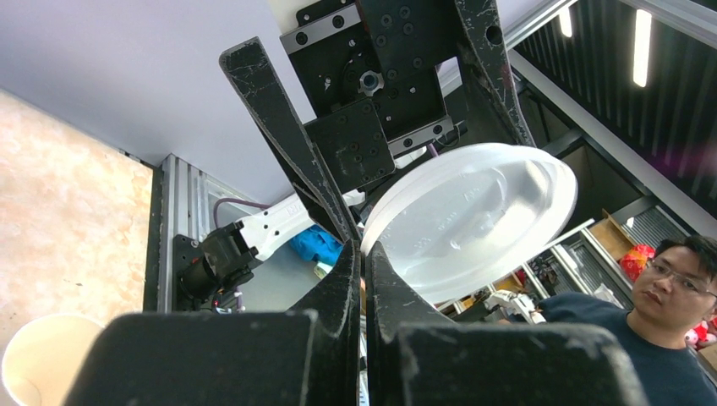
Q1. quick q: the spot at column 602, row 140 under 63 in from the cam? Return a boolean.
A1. False

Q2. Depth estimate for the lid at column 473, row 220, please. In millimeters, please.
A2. About 173 mm

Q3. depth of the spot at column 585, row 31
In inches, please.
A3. About 141.4 in

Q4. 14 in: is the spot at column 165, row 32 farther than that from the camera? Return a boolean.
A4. True

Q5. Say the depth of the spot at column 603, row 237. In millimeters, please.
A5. About 3368 mm

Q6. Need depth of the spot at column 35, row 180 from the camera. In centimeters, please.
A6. About 49.6 cm

